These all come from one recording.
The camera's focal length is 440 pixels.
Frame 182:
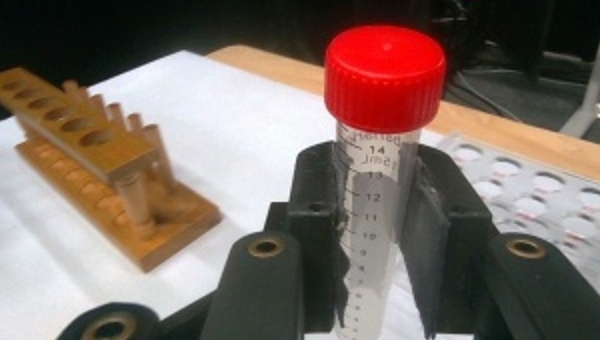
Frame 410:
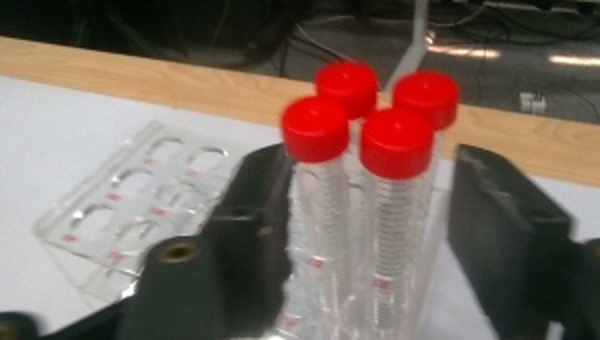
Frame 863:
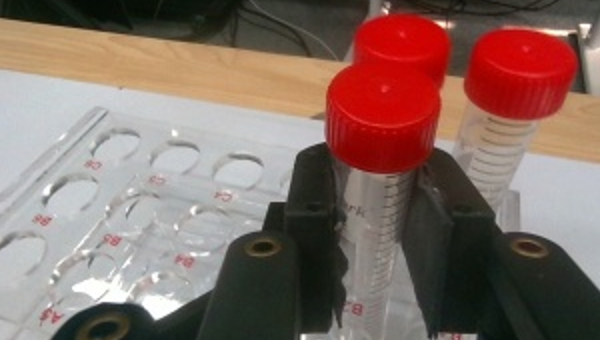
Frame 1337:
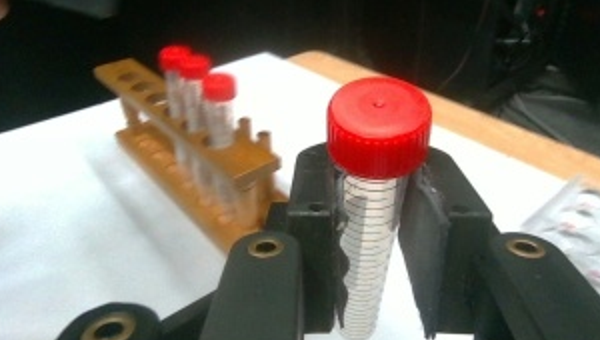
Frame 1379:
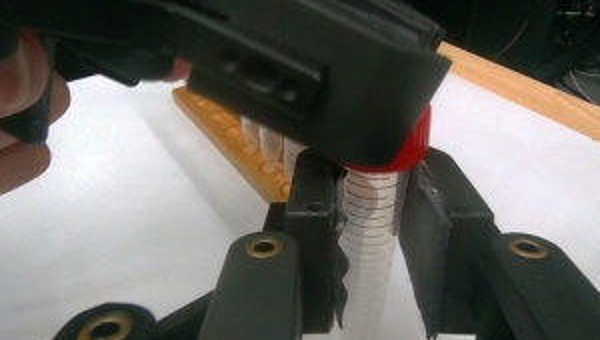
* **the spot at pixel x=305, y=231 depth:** 0.083 meters.
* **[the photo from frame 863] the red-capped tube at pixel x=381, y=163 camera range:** 0.068 meters.
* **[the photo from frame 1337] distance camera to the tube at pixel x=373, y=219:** 0.085 meters.
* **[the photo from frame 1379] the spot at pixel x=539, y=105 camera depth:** 0.449 meters.
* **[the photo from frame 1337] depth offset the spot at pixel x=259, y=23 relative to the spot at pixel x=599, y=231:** 1.145 meters.
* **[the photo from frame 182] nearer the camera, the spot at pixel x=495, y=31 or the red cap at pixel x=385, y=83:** The red cap at pixel x=385, y=83.
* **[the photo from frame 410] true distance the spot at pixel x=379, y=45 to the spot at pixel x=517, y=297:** 1.756 meters.
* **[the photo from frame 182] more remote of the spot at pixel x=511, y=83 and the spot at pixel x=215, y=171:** The spot at pixel x=511, y=83.
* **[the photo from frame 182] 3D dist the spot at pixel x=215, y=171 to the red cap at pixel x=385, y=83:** 0.352 meters.
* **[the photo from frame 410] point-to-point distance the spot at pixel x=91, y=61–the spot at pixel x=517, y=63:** 1.458 meters.
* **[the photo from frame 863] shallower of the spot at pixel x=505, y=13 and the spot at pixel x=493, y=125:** The spot at pixel x=493, y=125.
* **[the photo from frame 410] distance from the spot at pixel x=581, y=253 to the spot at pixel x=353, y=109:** 0.082 meters.
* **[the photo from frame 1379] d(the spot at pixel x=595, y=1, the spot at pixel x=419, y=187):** 2.022 meters.
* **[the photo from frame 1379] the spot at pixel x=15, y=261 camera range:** 0.295 meters.
